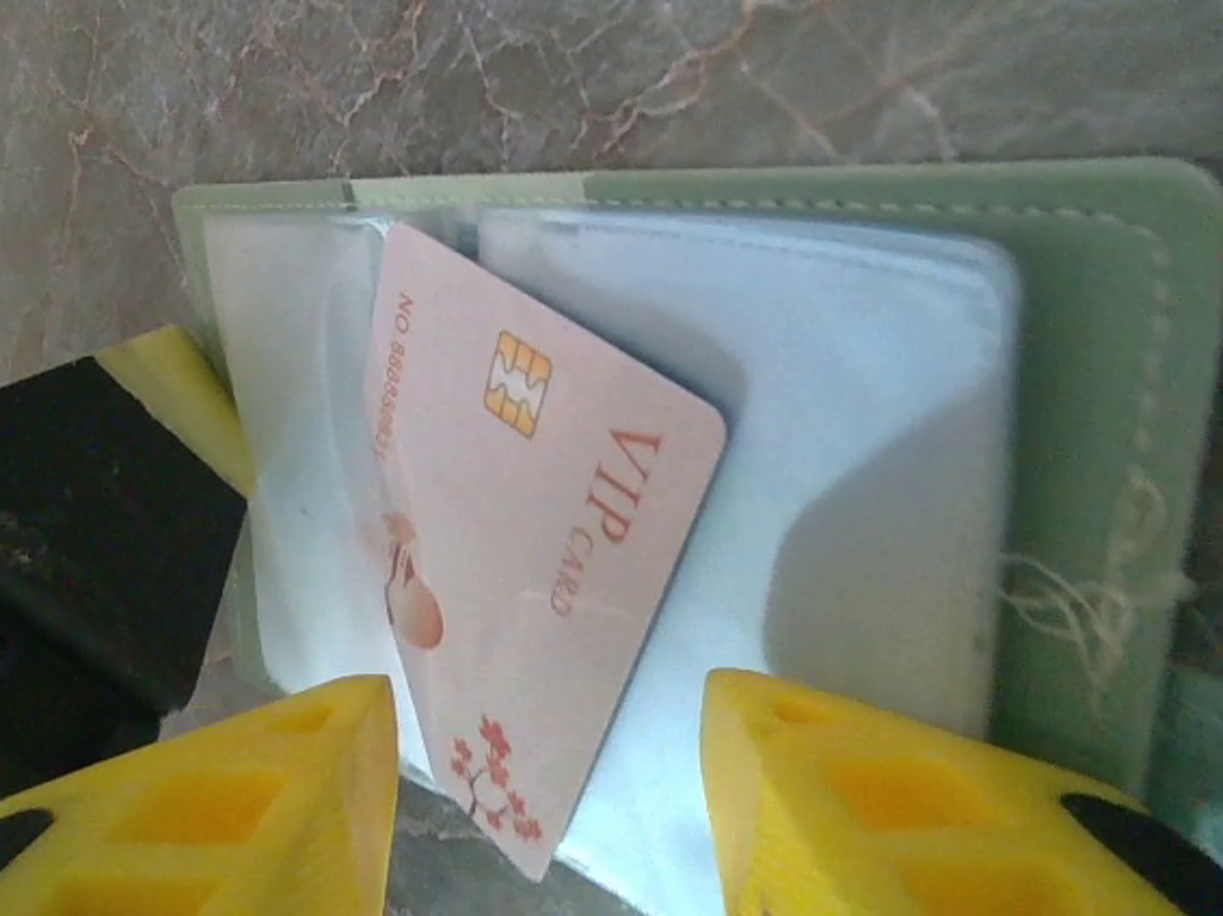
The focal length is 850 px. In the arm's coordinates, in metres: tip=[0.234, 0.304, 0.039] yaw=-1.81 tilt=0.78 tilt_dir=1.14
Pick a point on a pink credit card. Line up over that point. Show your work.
Pink credit card: pixel (545, 463)
Spot straight below the gripper: (650, 636)
Error right in the image ≈ -0.016 m
Error up in the image ≈ 0.019 m
Image right, in the arm's axes = (cos(yaw), sin(yaw)) = (cos(-1.81), sin(-1.81)) = (-0.237, -0.972)
Image up, in the arm's axes = (-sin(yaw), cos(yaw)) = (0.972, -0.237)
Move = error right · image right + error up · image up = -0.016 · (-0.237, -0.972) + 0.019 · (0.972, -0.237) = (0.022, 0.011) m
Goal = tip + move = (0.234, 0.304) + (0.022, 0.011) = (0.256, 0.315) m
Length of the move = √(0.022² + 0.011²) = 0.025 m
Already lined up (within 0.02 m)? 0.025 ≥ 0.02, so no
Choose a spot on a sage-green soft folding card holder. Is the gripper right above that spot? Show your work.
Sage-green soft folding card holder: pixel (1118, 240)
Spot straight below the gripper: (650, 636)
Error right in the image ≈ 0.041 m
Error up in the image ≈ 0.053 m
Image right, in the arm's axes = (cos(yaw), sin(yaw)) = (cos(-1.81), sin(-1.81)) = (-0.237, -0.972)
Image up, in the arm's axes = (-sin(yaw), cos(yaw)) = (0.972, -0.237)
Move = error right · image right + error up · image up = 0.041 · (-0.237, -0.972) + 0.053 · (0.972, -0.237) = (0.042, -0.052) m
Goal = tip + move = (0.234, 0.304) + (0.042, -0.052) = (0.276, 0.252) m
Length of the move = √(0.042² + (-0.052)²) = 0.067 m
Lined up (within 0.02 m)? 0.067 ≥ 0.02, so no
